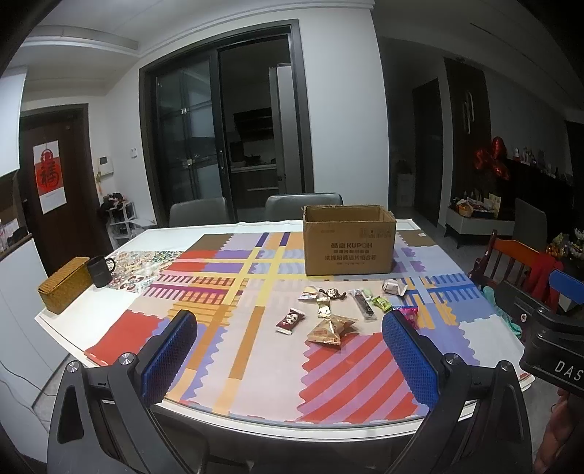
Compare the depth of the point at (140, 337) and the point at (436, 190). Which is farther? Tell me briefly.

The point at (436, 190), by depth.

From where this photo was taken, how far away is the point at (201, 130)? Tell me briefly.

Looks like 168.3 cm.

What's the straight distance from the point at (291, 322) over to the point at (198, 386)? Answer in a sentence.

They're about 21.7 cm apart.

